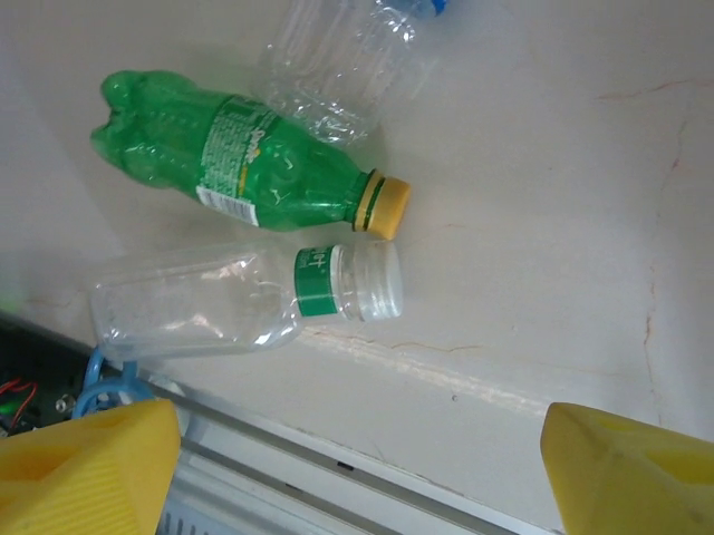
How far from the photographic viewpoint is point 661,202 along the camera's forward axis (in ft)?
0.645

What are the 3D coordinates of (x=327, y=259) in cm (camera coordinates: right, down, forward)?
(-1.3, -0.4, 21.3)

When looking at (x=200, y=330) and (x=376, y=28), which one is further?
(x=200, y=330)

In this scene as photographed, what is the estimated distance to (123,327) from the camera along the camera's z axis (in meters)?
0.225

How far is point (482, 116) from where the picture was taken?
8.53 inches

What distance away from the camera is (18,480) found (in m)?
0.062

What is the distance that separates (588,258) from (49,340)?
0.370 m

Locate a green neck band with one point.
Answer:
[316, 281]

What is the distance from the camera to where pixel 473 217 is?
22.3cm

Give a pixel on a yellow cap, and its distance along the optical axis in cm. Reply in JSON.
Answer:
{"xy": [388, 208], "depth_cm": 20.2}

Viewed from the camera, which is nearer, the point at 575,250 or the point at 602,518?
the point at 602,518

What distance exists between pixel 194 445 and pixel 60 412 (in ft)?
0.373

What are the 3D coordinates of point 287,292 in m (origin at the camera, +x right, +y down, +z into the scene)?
(-0.033, 0.012, 0.215)

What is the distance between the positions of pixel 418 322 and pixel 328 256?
0.212 ft

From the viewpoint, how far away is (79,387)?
0.319 m

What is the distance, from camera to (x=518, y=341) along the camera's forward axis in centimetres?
22.4

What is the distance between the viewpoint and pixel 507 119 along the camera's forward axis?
0.699 feet

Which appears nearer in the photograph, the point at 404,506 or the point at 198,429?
the point at 404,506

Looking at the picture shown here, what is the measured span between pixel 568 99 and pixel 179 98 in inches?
7.26
